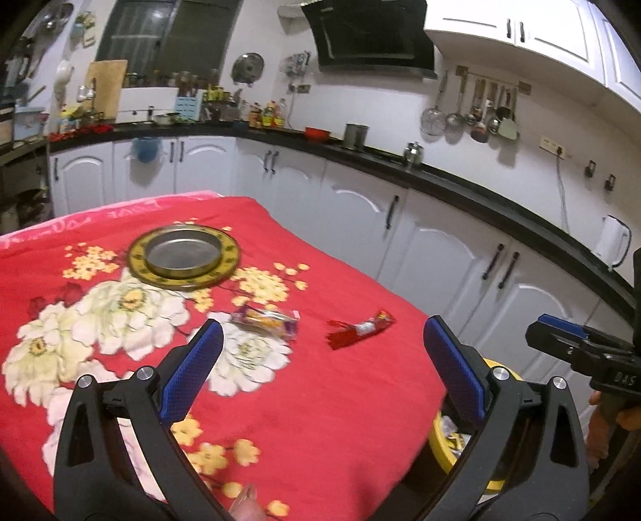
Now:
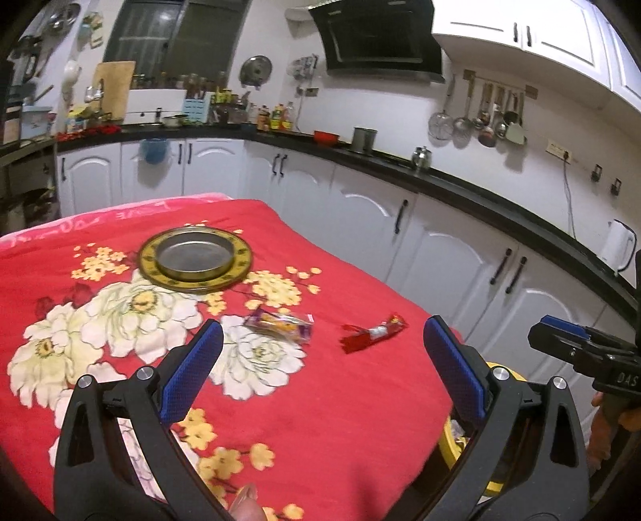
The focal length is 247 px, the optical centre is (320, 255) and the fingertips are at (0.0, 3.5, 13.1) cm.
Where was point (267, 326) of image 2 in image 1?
[253, 322]
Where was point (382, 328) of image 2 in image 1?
[369, 324]
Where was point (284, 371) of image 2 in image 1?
[270, 367]
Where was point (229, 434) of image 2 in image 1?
[214, 430]
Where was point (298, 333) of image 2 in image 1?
[284, 329]
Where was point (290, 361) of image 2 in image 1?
[276, 357]
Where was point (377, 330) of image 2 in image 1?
[364, 326]
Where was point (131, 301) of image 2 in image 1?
[120, 299]
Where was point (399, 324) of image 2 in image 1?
[387, 320]
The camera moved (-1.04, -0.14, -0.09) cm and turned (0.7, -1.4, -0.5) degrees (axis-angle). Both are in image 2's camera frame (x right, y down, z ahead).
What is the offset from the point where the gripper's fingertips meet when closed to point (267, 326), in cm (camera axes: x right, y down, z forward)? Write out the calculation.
Same point in image 1: (253, 322)
Lens distortion: small
Without the rotation = (253, 322) rotated by (-0.7, 1.4, 0.5) degrees = (259, 324)
Shift in x = 259 - 267 = -8 px, too small to triangulate
Estimated depth ≈ 27.1 cm
Right of the camera ≈ -6.0 cm
Down from the camera ≈ 8.2 cm
From the fingertips = (right, down, depth) - fingertips = (-6.0, 8.2, 27.1) - (0.0, 3.5, 13.1) = (-6.0, 4.7, 14.0) cm
Is that point where the fingertips would close? no
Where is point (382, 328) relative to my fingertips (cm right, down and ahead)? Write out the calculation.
Same point in image 1: (369, 324)
Lens distortion: small
Without the rotation = (369, 324) rotated by (-0.7, 1.4, 0.5) degrees = (375, 328)
Shift in x = 375 - 382 = -7 px, too small to triangulate
Estimated depth ≈ 30.9 cm
Right of the camera ≈ 8.2 cm
Down from the camera ≈ 9.7 cm
From the fingertips = (right, down, depth) - fingertips = (8.2, 9.7, 30.9) - (0.0, 3.5, 13.1) = (8.2, 6.2, 17.8) cm
Is that point where the fingertips would close? no
